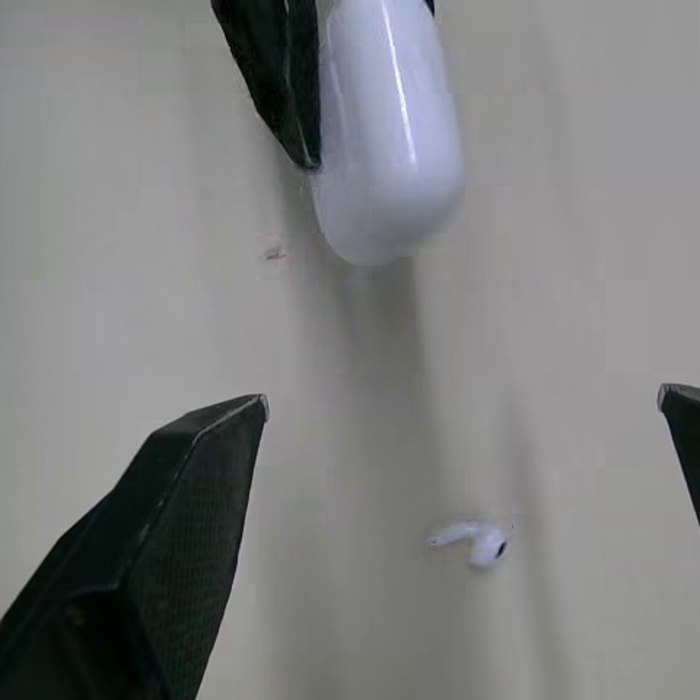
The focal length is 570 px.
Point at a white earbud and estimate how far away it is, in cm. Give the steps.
Pixel: (487, 540)
Edges: (448, 528), (504, 554)
Span in the image = √((504 − 448)² + (554 − 528)²) = 62 px
Actual span ≈ 2.6 cm
Depth = focal length × actual span / span in the image = 570 × 2.6 / 62 = 23.9 cm
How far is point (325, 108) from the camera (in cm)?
12.6
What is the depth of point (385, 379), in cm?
22.6
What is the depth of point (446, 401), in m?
0.23
